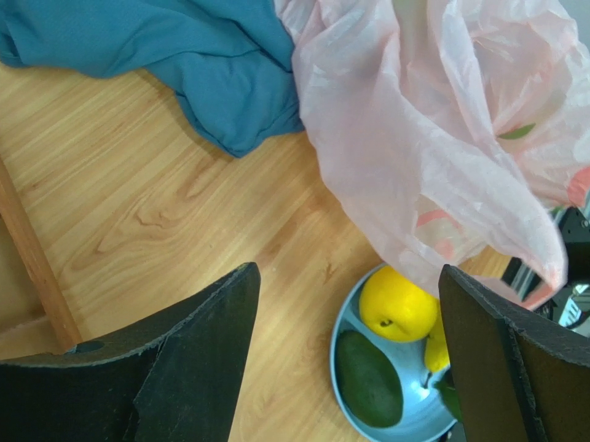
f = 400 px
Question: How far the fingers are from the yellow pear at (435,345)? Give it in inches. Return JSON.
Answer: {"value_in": 13.3}

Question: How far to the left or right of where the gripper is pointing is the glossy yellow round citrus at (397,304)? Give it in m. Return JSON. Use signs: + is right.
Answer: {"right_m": 0.044}

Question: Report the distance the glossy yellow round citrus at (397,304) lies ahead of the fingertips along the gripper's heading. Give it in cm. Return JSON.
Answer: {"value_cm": 10.6}

